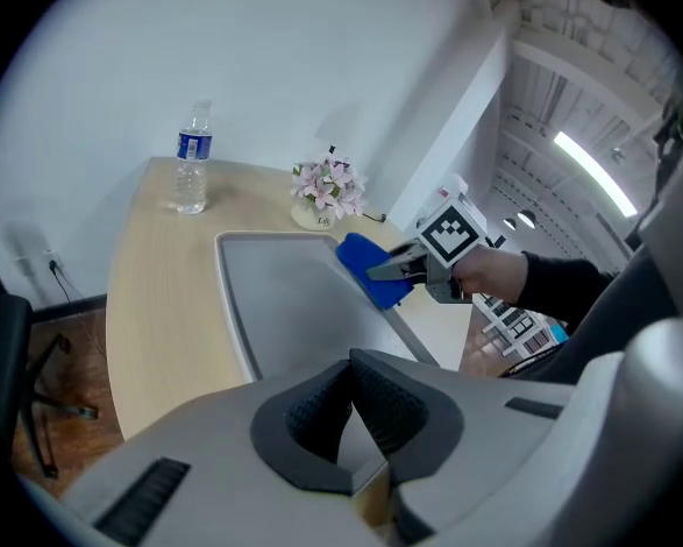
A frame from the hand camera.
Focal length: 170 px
(1) camera distance: point x=441, y=340 less than point x=465, y=406? (yes/no)
Solution: no
(2) How far does the camera sit from point x=384, y=184 in cm? Reply in plain English.
Solution: Point x=384, y=184 has a depth from the camera of 122.2 cm.
(3) How far from the camera would you say point x=310, y=170 is in cm? Reply in plain English.
Solution: From the viewpoint of this photo, point x=310, y=170 is 34.7 cm away.
(4) Give the depth of point x=505, y=331 relative to the camera. Measure in cm. Reply in plain English.
Solution: The depth of point x=505, y=331 is 248.7 cm.
(5) Say the depth of point x=318, y=200. Measure in cm. Reply in plain English.
Solution: Along the camera's viewing axis, point x=318, y=200 is 36.5 cm out.
